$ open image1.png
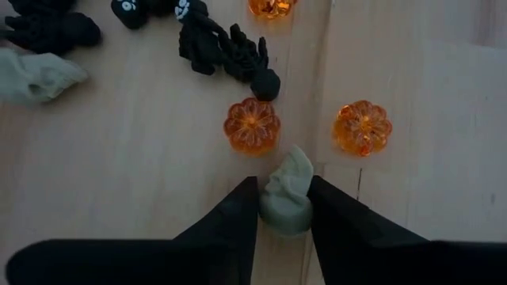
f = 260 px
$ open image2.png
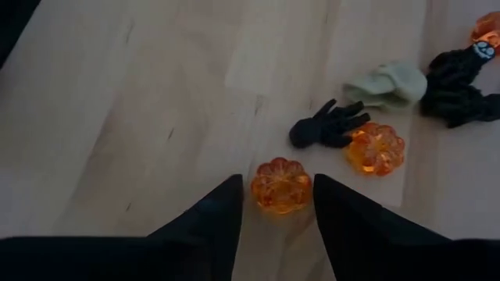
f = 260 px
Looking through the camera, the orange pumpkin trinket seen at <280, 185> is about 3.9 inches away.
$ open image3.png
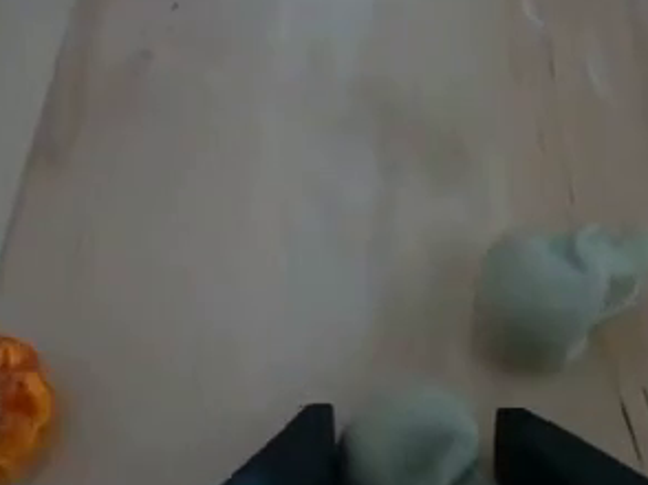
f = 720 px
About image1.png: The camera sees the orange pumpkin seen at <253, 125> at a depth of 4.2 inches.
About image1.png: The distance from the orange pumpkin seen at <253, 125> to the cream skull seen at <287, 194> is 1.3 inches.
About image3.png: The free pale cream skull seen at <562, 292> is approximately 1.0 inches in width.
